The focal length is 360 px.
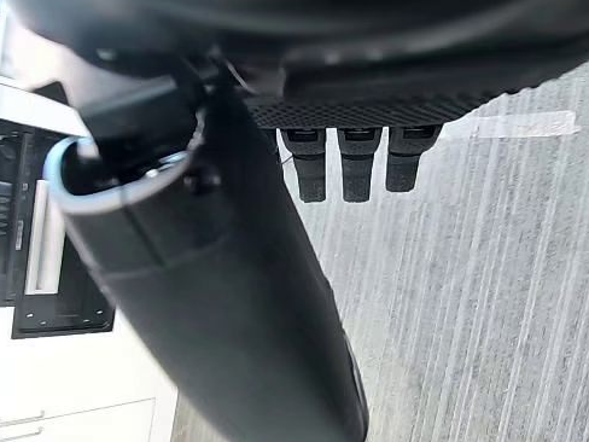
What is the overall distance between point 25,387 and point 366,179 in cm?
160.0

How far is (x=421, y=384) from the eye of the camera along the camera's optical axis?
0.739m

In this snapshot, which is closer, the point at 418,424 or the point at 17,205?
the point at 418,424

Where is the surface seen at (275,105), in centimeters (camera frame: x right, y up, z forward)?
(-0.3, 2.1, 6.9)

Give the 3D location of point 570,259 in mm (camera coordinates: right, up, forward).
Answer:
(445, -62, 544)

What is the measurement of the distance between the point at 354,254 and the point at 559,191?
0.484 metres

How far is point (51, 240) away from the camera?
3.319ft

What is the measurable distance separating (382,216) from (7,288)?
1.201 m

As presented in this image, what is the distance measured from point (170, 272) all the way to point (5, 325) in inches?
60.93

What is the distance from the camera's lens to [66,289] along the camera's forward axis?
1.052m

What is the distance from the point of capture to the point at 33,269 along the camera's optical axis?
100.0 centimetres

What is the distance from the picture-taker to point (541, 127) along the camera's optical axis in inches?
23.61

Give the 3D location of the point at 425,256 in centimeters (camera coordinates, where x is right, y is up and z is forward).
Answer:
(28.3, -7.8, 76.1)

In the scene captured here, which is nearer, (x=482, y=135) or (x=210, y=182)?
(x=210, y=182)

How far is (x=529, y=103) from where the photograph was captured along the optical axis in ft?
2.031

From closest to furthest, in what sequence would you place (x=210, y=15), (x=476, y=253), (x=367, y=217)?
(x=210, y=15) → (x=476, y=253) → (x=367, y=217)

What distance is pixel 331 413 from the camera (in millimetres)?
62

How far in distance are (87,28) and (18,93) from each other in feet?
4.709

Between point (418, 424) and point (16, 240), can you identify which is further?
point (16, 240)

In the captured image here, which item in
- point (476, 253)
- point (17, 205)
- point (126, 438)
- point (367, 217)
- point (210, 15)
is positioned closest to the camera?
point (210, 15)

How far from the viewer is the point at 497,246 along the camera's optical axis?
63.9 centimetres

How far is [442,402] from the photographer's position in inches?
27.51

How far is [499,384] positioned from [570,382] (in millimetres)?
118
